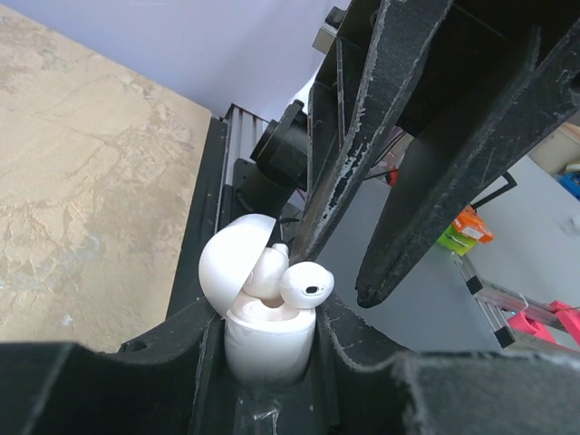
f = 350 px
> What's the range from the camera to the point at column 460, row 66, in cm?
11.7 centimetres.
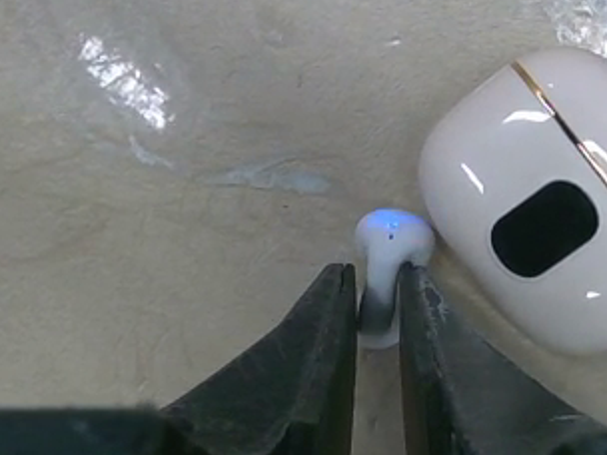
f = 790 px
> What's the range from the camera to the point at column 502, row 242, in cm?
13.5 centimetres.
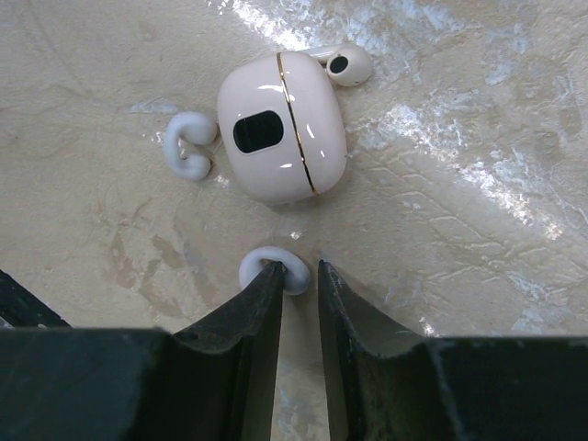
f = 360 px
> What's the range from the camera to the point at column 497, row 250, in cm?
14.1 centimetres.
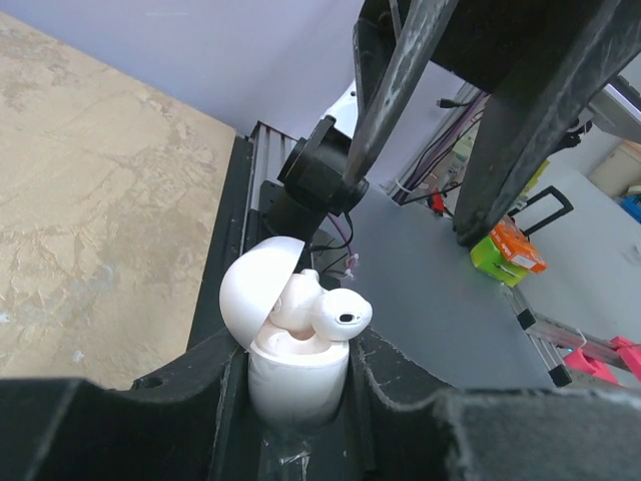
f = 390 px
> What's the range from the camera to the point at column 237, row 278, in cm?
9.1 centimetres.
